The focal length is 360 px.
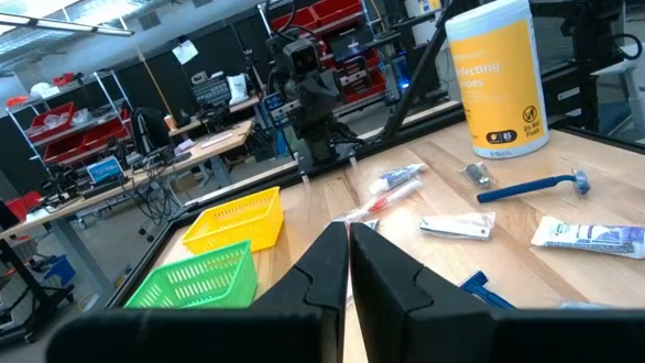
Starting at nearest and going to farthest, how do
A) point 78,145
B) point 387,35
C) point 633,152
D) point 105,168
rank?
point 633,152 < point 105,168 < point 387,35 < point 78,145

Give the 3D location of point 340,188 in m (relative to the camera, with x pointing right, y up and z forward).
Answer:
(0.033, -0.013, 0.658)

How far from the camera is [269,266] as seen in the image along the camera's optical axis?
496 mm

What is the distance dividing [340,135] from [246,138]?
1420 millimetres

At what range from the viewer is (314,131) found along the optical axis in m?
0.742

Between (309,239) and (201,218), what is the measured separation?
219 mm

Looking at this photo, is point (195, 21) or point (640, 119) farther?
point (195, 21)

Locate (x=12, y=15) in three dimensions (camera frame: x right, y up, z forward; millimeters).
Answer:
(-2705, 1445, 3026)

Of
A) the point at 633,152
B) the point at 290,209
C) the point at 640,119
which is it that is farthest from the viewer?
the point at 640,119

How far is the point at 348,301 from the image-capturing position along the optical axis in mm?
370

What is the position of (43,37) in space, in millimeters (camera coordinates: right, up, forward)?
(-3414, 1757, 4243)

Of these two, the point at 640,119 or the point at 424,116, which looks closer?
the point at 424,116

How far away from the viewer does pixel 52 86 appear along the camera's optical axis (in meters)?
4.442

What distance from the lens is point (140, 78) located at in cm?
454.8

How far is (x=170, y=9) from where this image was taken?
4490 mm

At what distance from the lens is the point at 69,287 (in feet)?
9.604

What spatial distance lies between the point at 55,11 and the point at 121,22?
73.9 centimetres

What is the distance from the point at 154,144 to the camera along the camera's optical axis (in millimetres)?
3270

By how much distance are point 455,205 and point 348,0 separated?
4.113 meters

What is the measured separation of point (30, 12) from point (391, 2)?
3867mm

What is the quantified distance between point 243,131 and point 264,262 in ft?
6.232

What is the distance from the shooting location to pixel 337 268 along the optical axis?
0.075 metres

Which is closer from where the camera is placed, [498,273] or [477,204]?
[498,273]
